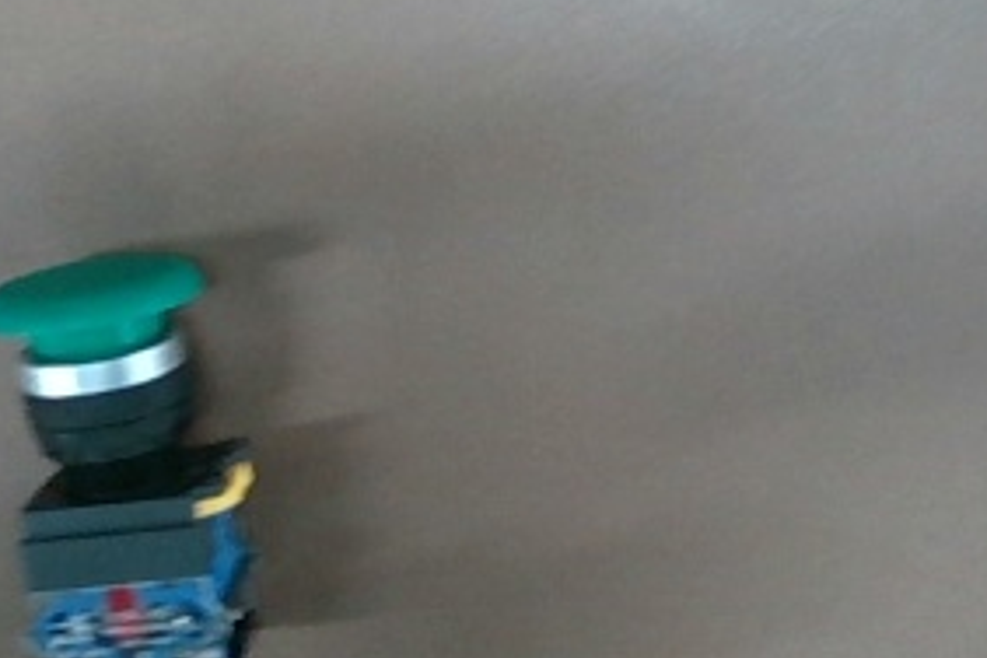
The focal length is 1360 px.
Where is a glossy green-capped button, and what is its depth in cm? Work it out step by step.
Location: (103, 306)
Endpoints: (2, 335), (204, 278)
Apparent size = √((204 - 2)² + (335 - 278)²) = 210 px
Real size ≈ 3.6 cm
Depth = focal length · real size / apparent size = 1360 · 3.6 / 210 = 23.3 cm
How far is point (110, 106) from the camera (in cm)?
25.5
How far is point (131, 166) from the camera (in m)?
0.256
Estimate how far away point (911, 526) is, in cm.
25.9
